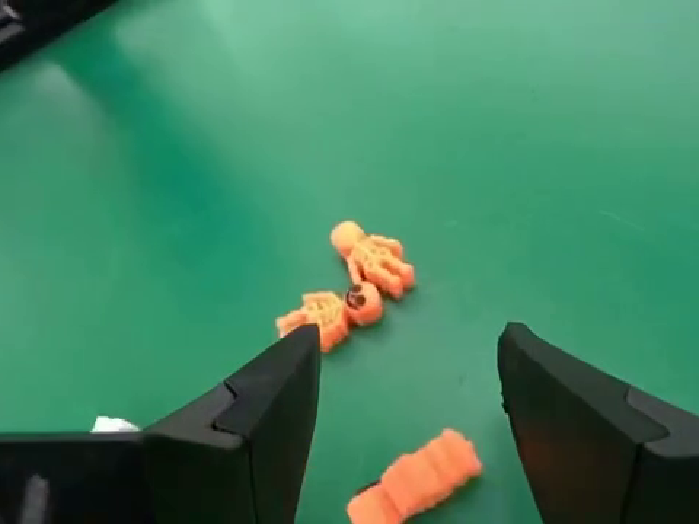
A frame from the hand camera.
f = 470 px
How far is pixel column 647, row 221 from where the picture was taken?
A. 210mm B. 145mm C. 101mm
B
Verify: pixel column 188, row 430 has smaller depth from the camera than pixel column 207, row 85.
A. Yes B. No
A
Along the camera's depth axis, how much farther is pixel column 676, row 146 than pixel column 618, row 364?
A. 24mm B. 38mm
B
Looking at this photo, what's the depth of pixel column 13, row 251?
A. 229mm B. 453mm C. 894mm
A
